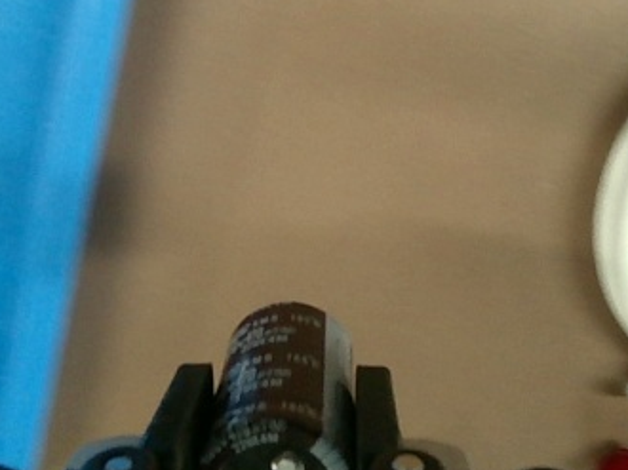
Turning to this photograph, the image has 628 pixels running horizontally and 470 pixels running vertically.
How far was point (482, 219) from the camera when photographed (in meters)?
0.288

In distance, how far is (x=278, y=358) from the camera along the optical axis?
0.156 meters

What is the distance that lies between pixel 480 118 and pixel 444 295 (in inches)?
2.88

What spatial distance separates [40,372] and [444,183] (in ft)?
0.537

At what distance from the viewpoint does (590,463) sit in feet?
1.083

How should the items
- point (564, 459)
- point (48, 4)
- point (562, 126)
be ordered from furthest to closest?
1. point (564, 459)
2. point (562, 126)
3. point (48, 4)

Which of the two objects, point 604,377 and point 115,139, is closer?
point 115,139

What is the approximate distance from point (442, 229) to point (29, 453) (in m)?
0.177

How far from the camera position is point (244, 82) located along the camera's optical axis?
0.265 metres

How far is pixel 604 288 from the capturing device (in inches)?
11.71

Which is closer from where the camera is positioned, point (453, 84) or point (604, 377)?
point (453, 84)

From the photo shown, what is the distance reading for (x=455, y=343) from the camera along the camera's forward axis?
0.307 m

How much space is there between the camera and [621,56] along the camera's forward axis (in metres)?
0.266

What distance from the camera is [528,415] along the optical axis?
0.320 metres

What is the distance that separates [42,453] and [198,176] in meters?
0.139

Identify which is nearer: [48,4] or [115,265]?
[48,4]

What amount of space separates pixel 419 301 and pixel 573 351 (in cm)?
7.0

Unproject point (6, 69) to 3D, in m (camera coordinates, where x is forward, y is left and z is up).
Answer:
(0.261, 0.110, 0.060)

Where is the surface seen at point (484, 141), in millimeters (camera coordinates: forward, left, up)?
(276, -65, 36)

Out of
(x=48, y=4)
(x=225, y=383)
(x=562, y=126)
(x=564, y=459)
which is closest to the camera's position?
(x=225, y=383)

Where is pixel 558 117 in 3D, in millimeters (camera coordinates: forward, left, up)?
(274, -92, 45)

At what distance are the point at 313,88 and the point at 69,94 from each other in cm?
8.5

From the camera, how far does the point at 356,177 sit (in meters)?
0.280
